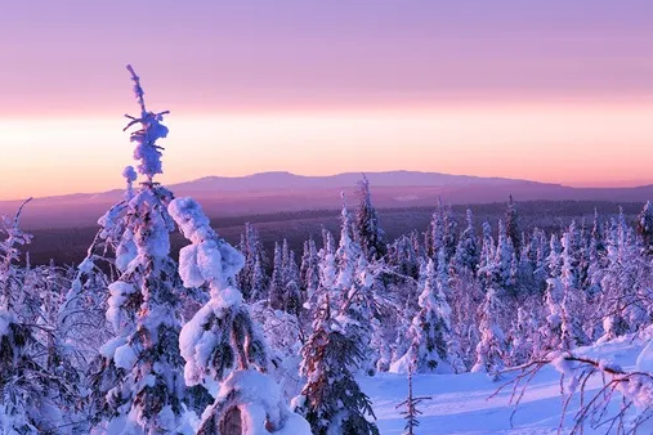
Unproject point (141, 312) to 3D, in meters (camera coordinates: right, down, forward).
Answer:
(-4.76, 2.44, 21.27)

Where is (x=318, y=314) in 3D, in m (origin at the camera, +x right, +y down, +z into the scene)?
(-0.22, 2.95, 24.72)

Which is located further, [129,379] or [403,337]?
[403,337]

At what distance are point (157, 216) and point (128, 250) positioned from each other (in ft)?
12.6

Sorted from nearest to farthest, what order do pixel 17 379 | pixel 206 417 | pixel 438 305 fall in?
pixel 206 417 → pixel 17 379 → pixel 438 305

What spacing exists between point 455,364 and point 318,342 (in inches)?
1423

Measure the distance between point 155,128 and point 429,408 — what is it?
2262 centimetres

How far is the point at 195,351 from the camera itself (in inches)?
556

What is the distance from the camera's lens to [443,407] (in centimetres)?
3753

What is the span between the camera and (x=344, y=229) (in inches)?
2420

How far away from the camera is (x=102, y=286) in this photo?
29.1 meters

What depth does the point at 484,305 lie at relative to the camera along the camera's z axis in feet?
201

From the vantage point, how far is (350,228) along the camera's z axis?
68.4 meters

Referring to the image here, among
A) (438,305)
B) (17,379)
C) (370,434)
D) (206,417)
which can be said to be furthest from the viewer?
(438,305)

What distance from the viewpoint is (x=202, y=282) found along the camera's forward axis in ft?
46.2

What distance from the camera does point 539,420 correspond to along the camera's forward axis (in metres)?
30.2

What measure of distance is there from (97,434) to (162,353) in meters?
3.82

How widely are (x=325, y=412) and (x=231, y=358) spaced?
449 inches

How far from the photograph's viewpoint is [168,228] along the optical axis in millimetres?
20993

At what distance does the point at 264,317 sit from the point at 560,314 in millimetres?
37148

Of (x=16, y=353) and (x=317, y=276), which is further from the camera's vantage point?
(x=317, y=276)

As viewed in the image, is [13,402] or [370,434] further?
[370,434]

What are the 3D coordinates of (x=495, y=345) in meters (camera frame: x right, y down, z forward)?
(12.04, 9.14, 57.19)
